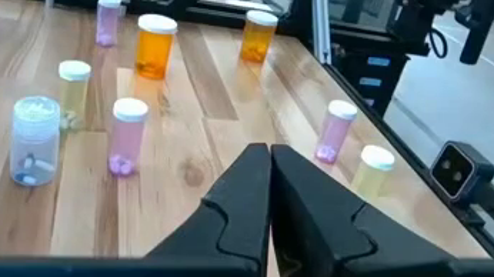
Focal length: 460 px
Which object has the smaller distance to the gripper's fingertips, the pale yellow bottle at 74,69 or the white cap at 132,110? the white cap
Looking across the image horizontally, which side of the pink bottle at 340,110 are the gripper fingers on? left
